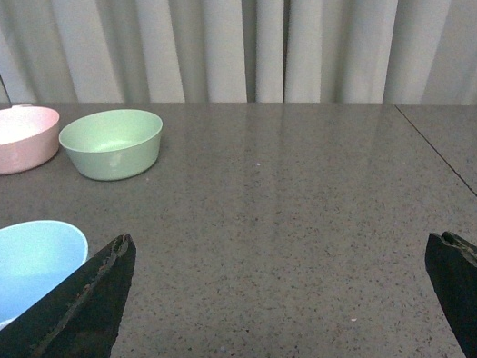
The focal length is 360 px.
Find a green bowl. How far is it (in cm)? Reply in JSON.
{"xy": [120, 152], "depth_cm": 38.7}
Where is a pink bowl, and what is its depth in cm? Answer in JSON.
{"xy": [29, 126], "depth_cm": 49.0}
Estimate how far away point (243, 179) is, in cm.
41.8
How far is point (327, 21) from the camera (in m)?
0.576
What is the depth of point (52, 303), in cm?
7.0
